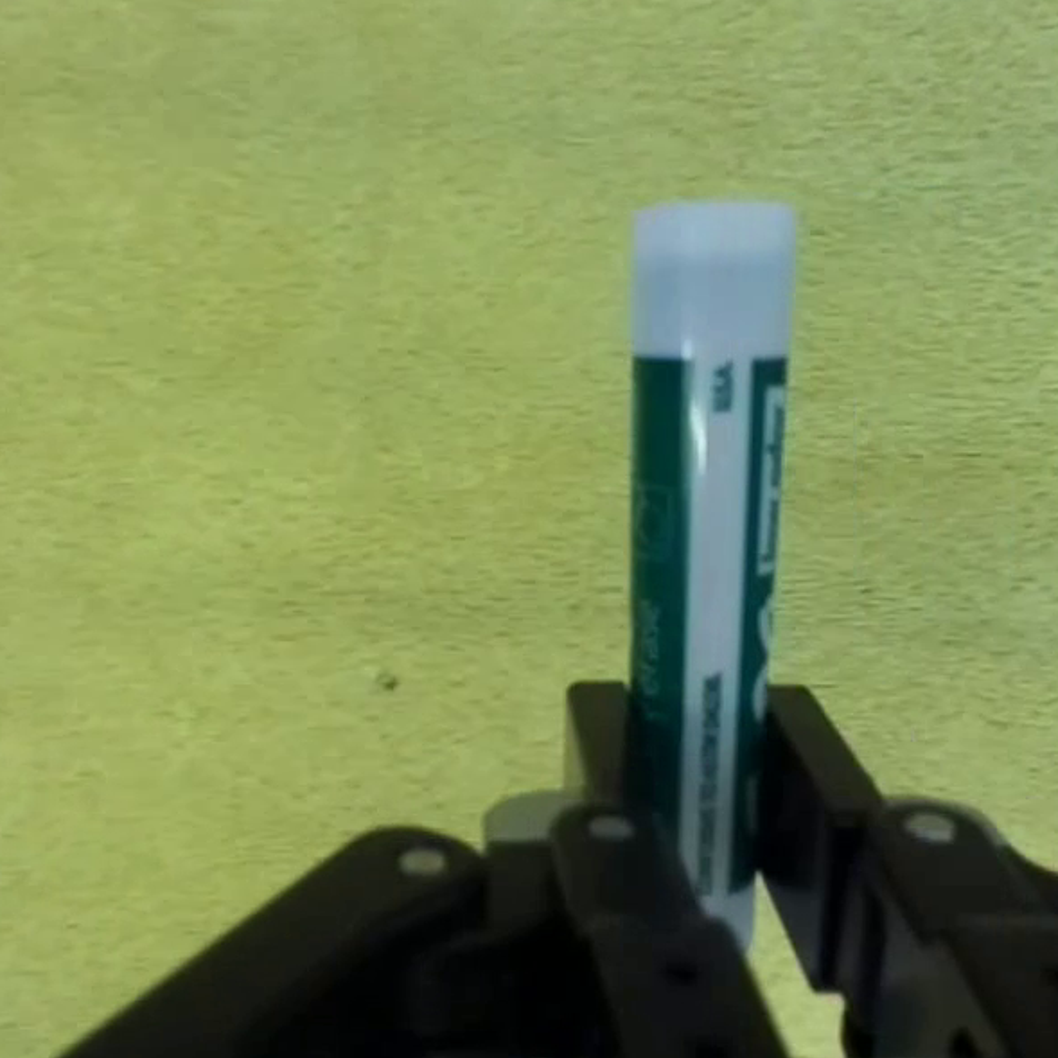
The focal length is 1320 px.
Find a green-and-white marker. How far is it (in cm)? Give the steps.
Pixel: (710, 245)
Edges: (631, 567), (772, 574)
Size in pixels = sqrt((772 - 631)^2 + (574 - 567)^2) = 141 px
Real size: about 1.6 cm
Distance from the camera = focal length * real size / size in pixels = 1320 * 1.6 / 141 = 15.0 cm
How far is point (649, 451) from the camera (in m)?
0.15
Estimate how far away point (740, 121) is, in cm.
24.2
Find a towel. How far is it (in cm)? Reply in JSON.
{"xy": [70, 254], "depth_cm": 24.2}
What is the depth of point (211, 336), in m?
0.25
